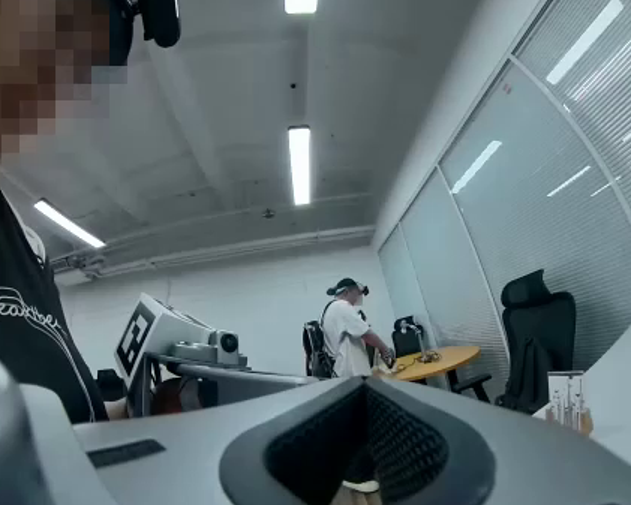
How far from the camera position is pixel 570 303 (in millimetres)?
594

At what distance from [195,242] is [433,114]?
4.400 meters

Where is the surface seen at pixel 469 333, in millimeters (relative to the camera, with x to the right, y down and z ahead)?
(1403, 754, 1687)

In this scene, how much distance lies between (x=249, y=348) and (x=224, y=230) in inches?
87.19

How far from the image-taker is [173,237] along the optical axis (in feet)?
14.396

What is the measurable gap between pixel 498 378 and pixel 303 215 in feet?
12.880

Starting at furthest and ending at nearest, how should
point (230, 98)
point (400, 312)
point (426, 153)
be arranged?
1. point (400, 312)
2. point (230, 98)
3. point (426, 153)

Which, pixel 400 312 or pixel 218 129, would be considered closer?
pixel 218 129

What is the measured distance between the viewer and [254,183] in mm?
3701

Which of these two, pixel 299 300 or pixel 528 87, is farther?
pixel 299 300

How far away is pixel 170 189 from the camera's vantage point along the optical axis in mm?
3518

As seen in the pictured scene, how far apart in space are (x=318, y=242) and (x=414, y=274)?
2002mm

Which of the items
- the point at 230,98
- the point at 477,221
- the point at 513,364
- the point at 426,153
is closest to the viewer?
the point at 513,364

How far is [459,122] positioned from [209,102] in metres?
2.614

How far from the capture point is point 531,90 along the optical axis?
79.4cm

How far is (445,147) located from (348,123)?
1507 mm

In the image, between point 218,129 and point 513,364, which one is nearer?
point 513,364

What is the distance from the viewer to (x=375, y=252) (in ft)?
13.699

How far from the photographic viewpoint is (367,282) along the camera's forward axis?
12.976 ft

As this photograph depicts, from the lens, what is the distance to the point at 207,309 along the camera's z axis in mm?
4023

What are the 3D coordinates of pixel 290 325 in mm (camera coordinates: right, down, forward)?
(-461, 1236, 3793)

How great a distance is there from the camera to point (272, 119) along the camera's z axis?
2682 mm

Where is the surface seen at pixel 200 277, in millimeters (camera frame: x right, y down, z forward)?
(-2221, 455, 4286)
